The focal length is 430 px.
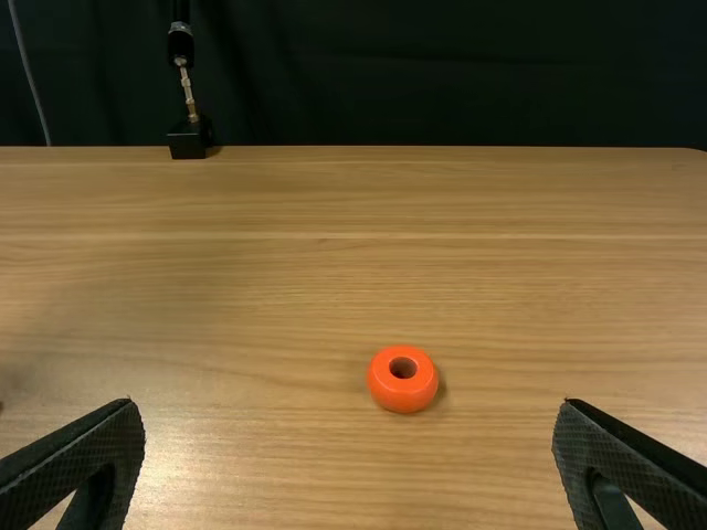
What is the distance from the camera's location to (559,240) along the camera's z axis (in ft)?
1.33

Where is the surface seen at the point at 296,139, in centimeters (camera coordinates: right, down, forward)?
(-8.4, -21.4, 72.1)

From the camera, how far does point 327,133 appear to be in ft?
2.32

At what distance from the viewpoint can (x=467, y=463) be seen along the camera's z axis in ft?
0.76

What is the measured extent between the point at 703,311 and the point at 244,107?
64.8cm

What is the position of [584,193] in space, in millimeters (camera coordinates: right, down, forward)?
(269, -83, 480)

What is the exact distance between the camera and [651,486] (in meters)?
0.07

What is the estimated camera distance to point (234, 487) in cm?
22.3

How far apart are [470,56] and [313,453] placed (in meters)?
0.59

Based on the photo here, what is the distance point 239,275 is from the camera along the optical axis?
0.37 m

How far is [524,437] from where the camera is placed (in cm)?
24.4

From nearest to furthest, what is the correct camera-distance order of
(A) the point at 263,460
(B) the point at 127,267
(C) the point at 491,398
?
(A) the point at 263,460 < (C) the point at 491,398 < (B) the point at 127,267

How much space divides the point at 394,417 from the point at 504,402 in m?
0.07

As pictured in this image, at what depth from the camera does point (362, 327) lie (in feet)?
1.04

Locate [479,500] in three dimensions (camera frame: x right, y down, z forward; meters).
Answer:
(0.068, 0.120, 0.217)

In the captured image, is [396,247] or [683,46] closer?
[396,247]

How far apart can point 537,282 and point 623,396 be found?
11.5cm

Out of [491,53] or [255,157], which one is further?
[491,53]

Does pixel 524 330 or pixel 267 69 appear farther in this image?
pixel 267 69

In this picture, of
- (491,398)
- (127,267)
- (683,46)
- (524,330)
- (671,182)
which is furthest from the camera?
(683,46)

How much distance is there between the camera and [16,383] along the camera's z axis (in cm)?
27.9

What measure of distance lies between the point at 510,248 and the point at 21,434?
39.0 cm

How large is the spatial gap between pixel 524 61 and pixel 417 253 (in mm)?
410
